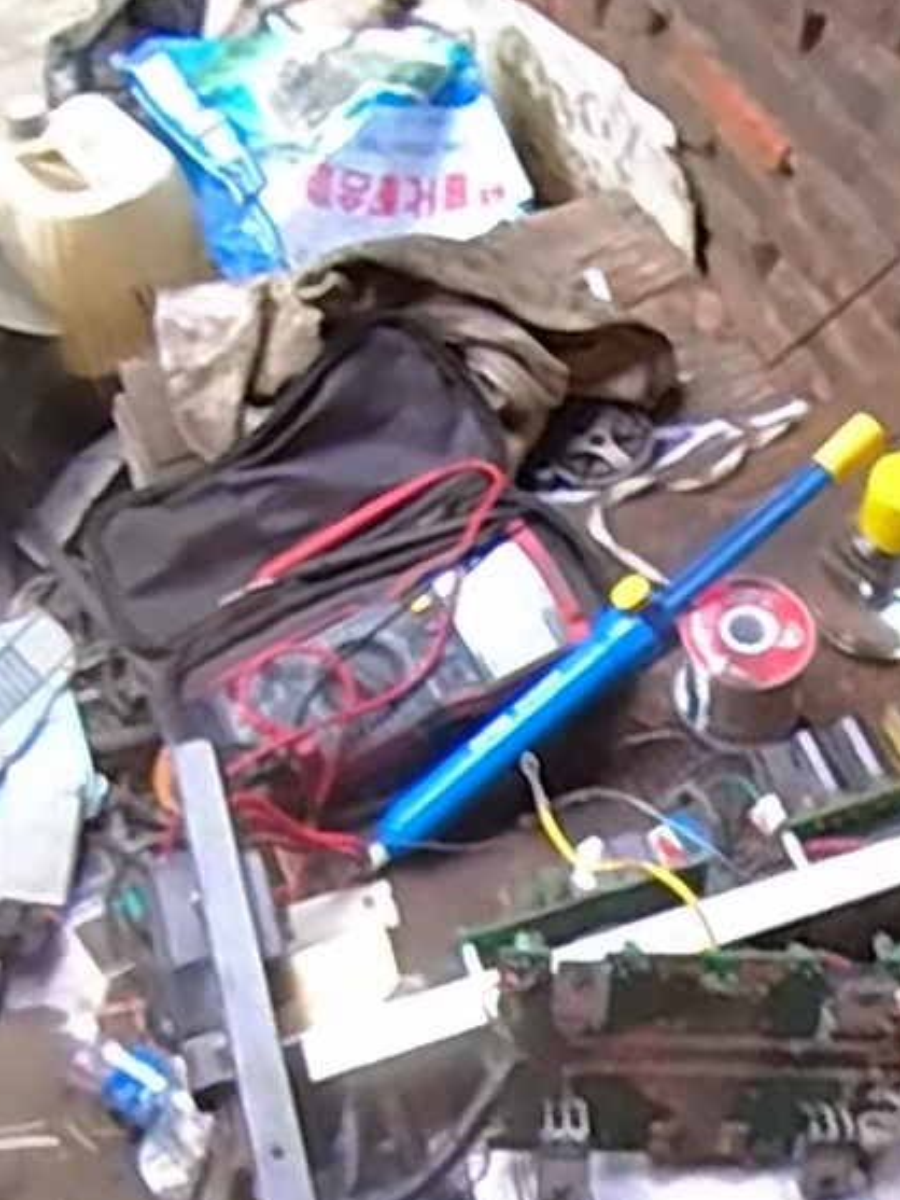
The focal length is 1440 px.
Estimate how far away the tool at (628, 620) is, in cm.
70.3
